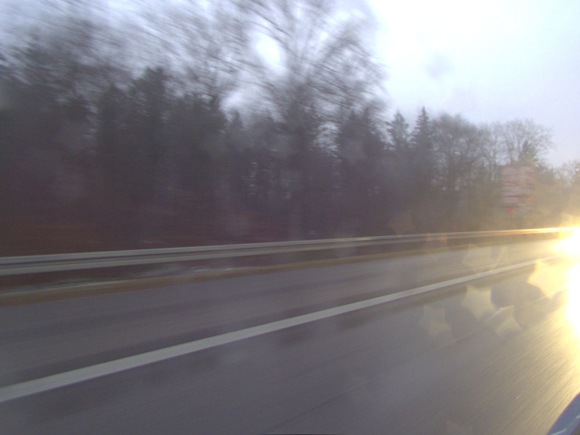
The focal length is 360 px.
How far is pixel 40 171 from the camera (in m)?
26.4

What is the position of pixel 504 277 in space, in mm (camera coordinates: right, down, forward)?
(5341, 1434, 8786)

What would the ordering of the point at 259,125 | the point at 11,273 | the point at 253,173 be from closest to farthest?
the point at 259,125 < the point at 11,273 < the point at 253,173

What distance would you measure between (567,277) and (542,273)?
542mm

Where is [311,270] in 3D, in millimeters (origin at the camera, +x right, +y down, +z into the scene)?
(601, 1408, 9877)

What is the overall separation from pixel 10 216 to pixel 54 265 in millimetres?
5061

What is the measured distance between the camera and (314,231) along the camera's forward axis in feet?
104

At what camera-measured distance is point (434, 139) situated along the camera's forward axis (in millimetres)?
41854

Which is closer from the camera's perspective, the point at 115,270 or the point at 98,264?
the point at 98,264

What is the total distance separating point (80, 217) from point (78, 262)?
6073 mm

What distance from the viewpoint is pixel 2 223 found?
34.2 ft

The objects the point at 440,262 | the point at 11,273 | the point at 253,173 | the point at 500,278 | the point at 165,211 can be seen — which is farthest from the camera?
the point at 253,173

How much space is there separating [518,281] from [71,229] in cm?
1276

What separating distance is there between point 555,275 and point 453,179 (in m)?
34.8

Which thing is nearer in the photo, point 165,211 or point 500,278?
point 500,278

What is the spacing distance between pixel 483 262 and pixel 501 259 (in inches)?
54.4

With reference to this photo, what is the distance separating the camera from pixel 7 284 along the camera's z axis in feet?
34.0

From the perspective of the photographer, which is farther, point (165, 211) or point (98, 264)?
point (165, 211)

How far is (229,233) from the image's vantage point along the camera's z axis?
521 inches

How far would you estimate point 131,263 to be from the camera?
25.6 feet

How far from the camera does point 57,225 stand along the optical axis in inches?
436

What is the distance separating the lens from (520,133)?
67.9 metres

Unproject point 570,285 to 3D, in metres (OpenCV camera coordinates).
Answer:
(6.19, 1.44, 7.74)
